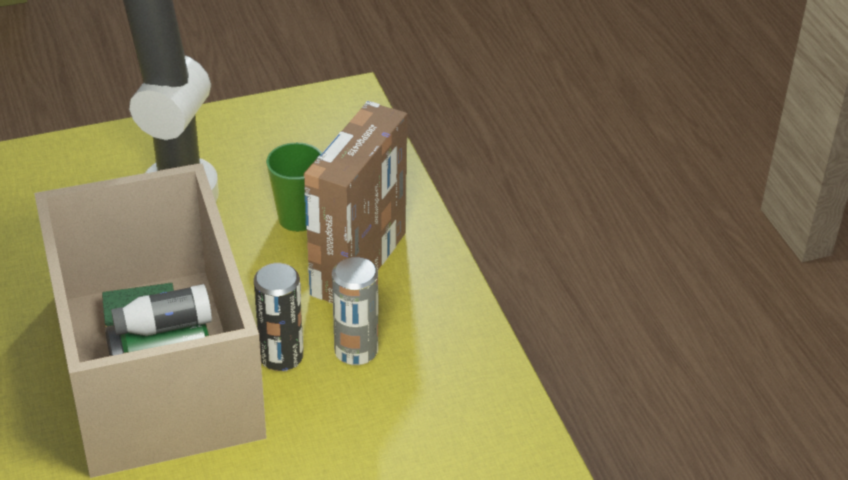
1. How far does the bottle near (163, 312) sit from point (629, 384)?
136 cm.
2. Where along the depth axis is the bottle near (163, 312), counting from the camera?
171 cm.
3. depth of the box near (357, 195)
180 cm.
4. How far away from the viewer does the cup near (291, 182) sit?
193 cm.
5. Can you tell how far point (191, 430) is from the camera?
169 cm.
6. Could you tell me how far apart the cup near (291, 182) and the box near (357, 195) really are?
16 cm.
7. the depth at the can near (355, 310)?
176 cm.
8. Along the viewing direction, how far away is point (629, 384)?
287 cm.
